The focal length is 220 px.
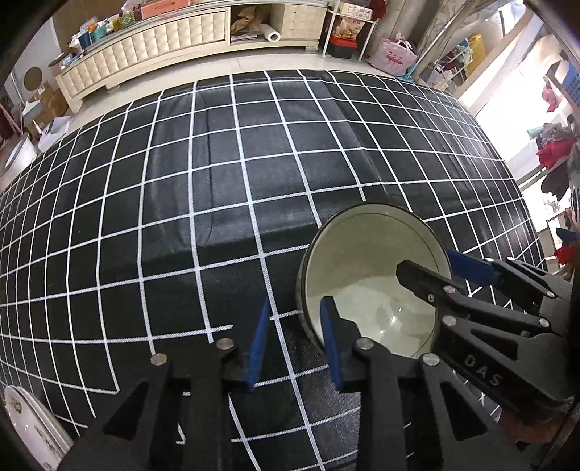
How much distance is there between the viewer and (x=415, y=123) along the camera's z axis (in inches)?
9.83

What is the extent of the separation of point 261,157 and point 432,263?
164 millimetres

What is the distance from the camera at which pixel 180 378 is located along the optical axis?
0.060 meters

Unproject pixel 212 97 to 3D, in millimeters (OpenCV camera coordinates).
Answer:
(-98, -176, 212)

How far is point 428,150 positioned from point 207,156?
0.264 metres

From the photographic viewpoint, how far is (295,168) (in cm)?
18.9

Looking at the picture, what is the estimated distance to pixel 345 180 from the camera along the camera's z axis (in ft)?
0.631

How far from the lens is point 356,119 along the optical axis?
0.745 ft

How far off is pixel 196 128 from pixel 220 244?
0.133 meters

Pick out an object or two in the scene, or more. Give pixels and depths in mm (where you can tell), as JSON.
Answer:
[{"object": "white patterned plate", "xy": [33, 428]}, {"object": "cream cabinet", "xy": [152, 44]}, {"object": "black grid tablecloth", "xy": [218, 181], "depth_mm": 175}, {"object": "bowl", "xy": [373, 275], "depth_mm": 152}]

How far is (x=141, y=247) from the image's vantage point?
148 millimetres

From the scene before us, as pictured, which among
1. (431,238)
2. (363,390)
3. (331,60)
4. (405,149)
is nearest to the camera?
(363,390)

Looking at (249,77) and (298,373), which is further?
(249,77)

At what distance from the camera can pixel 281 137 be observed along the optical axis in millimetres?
200

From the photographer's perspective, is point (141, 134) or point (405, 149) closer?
point (141, 134)

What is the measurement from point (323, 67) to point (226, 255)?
4.417 feet

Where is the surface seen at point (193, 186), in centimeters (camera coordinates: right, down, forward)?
(-8.5, -4.9, 17.1)

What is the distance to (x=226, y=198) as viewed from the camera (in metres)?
0.171
